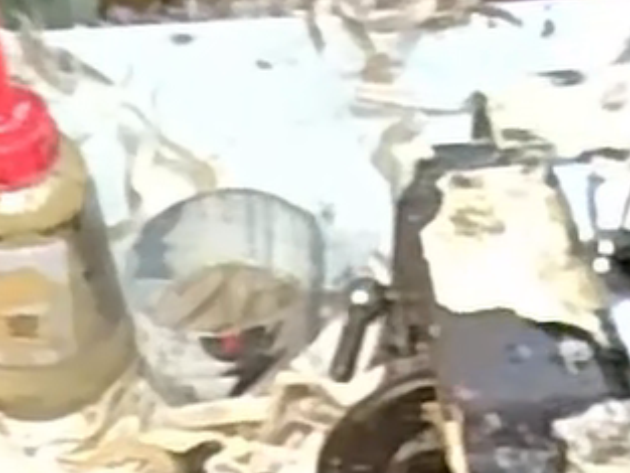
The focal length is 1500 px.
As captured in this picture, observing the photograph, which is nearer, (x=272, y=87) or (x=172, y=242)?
(x=172, y=242)

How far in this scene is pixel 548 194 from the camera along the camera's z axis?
416mm

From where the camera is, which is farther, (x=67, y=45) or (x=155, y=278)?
(x=67, y=45)

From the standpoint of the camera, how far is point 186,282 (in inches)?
21.74

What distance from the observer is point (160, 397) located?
1.753ft

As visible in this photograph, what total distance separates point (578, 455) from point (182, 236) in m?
0.218

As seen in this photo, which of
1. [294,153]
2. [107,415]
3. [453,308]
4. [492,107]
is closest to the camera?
[453,308]

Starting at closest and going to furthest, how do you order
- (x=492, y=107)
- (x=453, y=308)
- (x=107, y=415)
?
(x=453, y=308) < (x=492, y=107) < (x=107, y=415)

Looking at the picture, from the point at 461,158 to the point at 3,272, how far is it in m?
0.158

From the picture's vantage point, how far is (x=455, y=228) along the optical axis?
0.409m

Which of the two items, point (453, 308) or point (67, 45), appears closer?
point (453, 308)

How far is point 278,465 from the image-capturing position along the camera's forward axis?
0.464 m

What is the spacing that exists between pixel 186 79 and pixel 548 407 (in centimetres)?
32.0

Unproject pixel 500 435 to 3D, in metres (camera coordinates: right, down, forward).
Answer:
(0.045, 0.048, 0.366)

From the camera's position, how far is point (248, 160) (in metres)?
0.624

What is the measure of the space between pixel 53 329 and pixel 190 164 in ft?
0.436

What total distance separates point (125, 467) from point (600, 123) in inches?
7.80

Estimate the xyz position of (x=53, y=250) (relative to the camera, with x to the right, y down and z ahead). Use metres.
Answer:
(-0.084, 0.004, 0.479)

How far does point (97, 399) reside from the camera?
53.1cm

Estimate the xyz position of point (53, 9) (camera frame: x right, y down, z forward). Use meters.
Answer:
(-0.170, -0.147, 0.969)

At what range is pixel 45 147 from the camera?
467 millimetres

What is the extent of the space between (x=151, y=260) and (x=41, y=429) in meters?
0.073

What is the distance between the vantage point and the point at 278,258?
0.548 metres
